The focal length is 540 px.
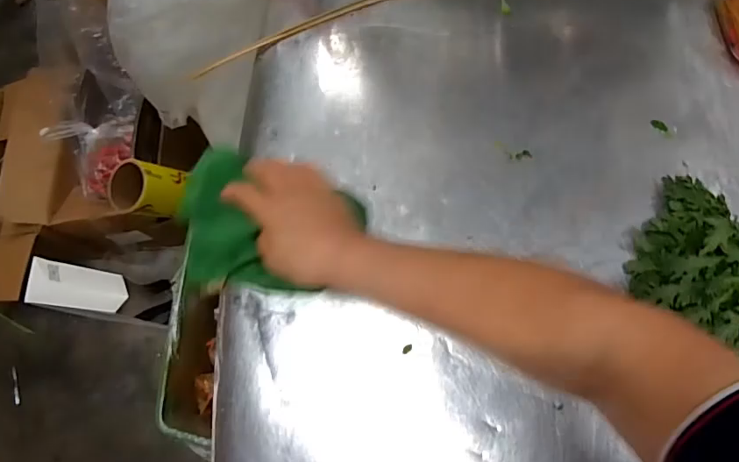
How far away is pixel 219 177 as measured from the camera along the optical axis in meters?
0.485

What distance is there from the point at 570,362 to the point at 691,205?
229mm

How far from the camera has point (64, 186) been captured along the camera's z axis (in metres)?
1.151

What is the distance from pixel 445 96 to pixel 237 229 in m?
0.220

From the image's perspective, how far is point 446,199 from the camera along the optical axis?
456 mm

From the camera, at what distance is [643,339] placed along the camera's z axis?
0.219 meters

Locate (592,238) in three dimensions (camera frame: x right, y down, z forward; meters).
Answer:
(0.185, 0.003, 0.423)

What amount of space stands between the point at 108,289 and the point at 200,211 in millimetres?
621

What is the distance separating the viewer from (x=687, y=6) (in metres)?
0.474

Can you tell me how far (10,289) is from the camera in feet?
3.753

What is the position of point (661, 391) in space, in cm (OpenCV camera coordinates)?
(13.2, 6.9, 20.9)

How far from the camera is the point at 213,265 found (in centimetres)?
47.7

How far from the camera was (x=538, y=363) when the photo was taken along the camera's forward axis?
0.263 m

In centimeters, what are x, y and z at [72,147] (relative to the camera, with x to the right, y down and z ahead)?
(-71.5, -22.0, 115.4)

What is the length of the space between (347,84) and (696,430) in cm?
41.9

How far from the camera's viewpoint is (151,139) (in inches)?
37.69
